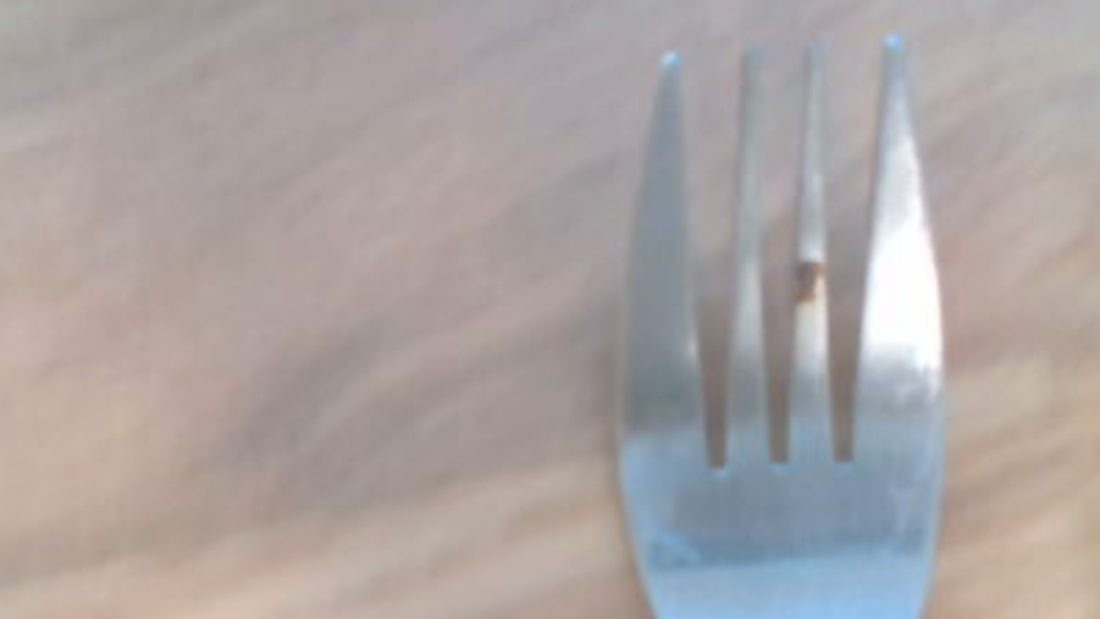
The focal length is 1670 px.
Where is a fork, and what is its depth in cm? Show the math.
Pixel: (780, 556)
Endpoints: (639, 570), (930, 570)
Span in the image = 930 − 639 = 291 px
Real span ≈ 2.5 cm
Depth = focal length × real span / span in the image = 1670 × 2.5 / 291 = 14.3 cm
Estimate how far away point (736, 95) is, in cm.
15.4
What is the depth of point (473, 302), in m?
0.154
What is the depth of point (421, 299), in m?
0.154
